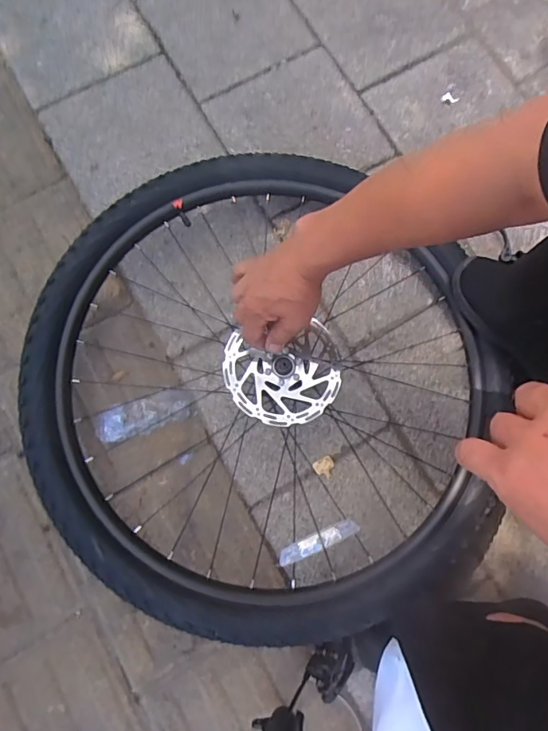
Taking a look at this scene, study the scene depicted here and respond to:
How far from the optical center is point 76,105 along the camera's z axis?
2.609 feet

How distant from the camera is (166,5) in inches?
32.07

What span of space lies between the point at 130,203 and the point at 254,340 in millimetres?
279

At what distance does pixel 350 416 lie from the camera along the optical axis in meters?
0.70

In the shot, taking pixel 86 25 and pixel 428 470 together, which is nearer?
pixel 428 470

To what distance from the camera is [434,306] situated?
74.4 cm

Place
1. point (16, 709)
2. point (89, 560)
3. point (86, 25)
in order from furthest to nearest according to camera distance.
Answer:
point (86, 25), point (16, 709), point (89, 560)

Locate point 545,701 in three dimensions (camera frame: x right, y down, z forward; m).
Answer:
(0.188, 0.233, 0.328)

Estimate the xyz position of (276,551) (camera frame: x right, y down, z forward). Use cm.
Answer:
(0.4, 26.6, 67.6)

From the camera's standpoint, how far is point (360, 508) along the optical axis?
26.78 inches

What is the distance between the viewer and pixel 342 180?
720 millimetres

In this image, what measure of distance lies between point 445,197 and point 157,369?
49.4cm

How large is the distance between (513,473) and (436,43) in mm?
873

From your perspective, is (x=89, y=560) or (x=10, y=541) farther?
(x=10, y=541)

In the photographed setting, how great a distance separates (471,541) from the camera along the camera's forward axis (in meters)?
0.62

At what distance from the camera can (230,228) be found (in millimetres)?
764

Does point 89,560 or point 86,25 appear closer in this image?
point 89,560

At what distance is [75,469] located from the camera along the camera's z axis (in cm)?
58.7

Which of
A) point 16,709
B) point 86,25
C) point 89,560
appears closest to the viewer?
point 89,560

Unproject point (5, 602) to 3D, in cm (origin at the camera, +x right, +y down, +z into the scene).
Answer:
(-36.8, 32.5, 64.8)

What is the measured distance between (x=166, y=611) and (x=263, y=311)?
36.6 cm

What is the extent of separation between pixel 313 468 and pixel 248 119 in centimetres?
58.3

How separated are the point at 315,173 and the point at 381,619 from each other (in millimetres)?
627
